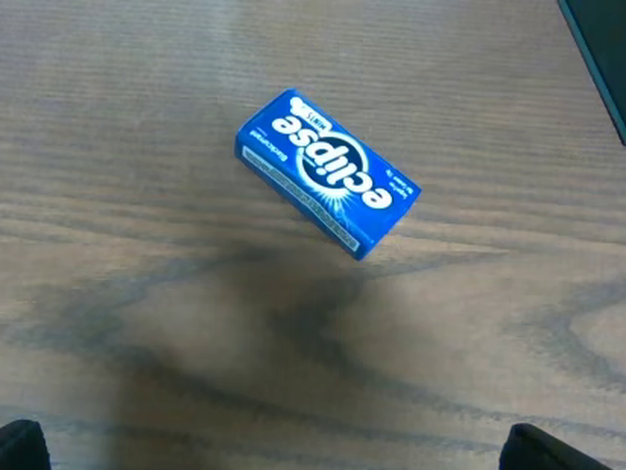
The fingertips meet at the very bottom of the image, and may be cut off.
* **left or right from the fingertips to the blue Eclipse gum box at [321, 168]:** right
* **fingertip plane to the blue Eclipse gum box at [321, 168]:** 13.7 centimeters
